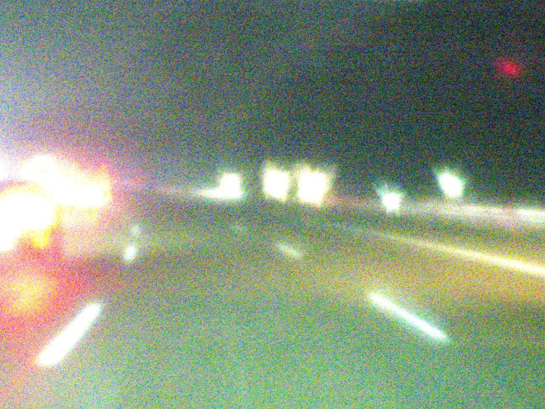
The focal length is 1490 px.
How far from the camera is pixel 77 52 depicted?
2996 cm

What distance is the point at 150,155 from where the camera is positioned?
98.8ft

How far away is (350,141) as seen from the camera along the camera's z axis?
3037cm

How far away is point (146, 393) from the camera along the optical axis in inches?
424

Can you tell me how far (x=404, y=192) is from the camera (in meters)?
64.5

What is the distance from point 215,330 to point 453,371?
3891mm

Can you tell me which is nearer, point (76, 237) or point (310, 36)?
point (76, 237)

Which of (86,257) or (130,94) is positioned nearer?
(86,257)

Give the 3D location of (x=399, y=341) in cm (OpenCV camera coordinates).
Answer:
(125, 134, 1467)

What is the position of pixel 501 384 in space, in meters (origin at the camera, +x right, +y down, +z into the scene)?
(1.78, 1.38, 11.54)

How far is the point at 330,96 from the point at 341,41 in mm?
1123

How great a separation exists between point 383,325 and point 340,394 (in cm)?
588

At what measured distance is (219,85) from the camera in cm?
3013

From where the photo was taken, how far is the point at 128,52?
98.4ft

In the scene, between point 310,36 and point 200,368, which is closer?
point 200,368

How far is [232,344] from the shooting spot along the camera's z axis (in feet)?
47.0

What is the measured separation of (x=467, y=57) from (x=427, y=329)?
1501 cm

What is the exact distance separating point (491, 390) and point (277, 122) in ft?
63.5

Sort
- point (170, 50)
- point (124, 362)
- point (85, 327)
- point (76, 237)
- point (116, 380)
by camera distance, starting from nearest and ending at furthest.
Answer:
1. point (116, 380)
2. point (124, 362)
3. point (85, 327)
4. point (76, 237)
5. point (170, 50)

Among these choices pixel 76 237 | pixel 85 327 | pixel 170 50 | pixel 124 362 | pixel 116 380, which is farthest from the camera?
pixel 170 50

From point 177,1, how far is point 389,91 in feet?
15.2

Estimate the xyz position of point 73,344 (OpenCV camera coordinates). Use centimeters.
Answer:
(-190, 132, 1413)

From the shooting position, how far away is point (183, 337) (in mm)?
15027
